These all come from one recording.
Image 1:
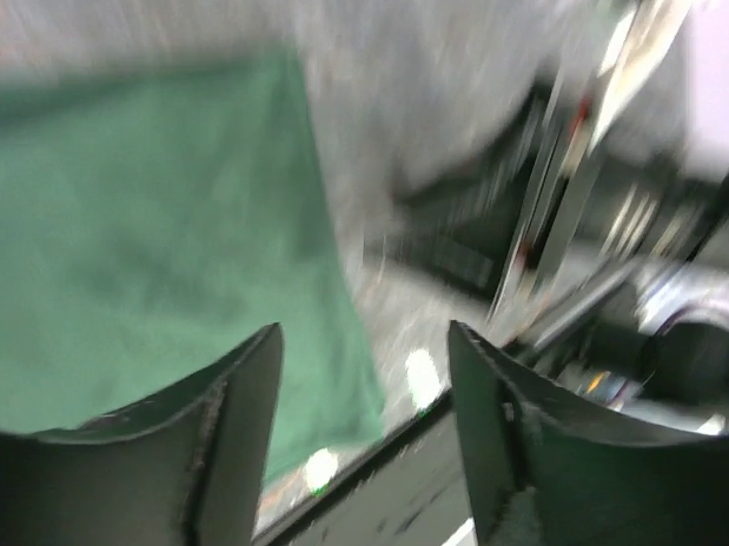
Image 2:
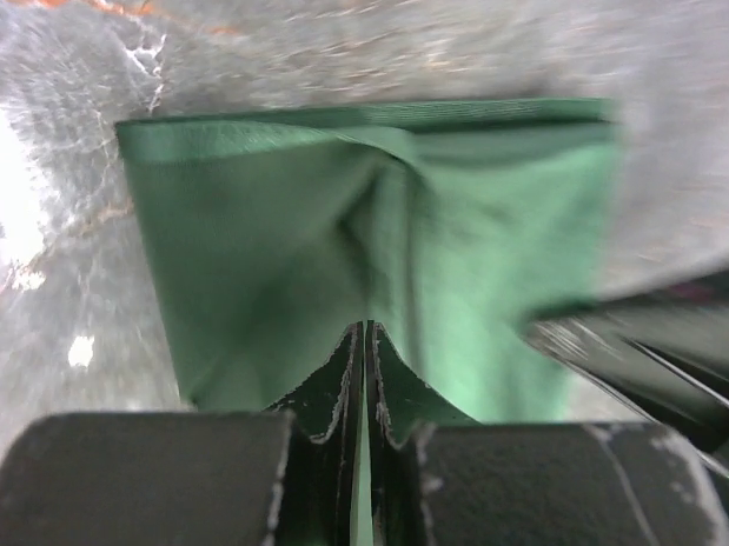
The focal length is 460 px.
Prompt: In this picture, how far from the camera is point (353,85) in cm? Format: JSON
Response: {"value_cm": 13.5}

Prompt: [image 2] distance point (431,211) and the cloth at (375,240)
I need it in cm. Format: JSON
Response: {"value_cm": 2.2}

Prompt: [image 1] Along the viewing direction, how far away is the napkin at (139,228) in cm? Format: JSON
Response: {"value_cm": 22.6}

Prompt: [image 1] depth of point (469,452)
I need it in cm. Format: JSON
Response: {"value_cm": 11.7}

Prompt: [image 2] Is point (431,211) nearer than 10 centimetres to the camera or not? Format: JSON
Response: {"value": false}

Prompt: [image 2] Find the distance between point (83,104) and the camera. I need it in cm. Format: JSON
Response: {"value_cm": 11.0}

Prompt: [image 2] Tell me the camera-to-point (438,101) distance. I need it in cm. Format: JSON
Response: {"value_cm": 14.8}

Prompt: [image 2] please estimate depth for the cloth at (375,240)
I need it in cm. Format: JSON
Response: {"value_cm": 15.8}

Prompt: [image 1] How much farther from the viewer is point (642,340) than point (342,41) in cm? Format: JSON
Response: {"value_cm": 14.7}

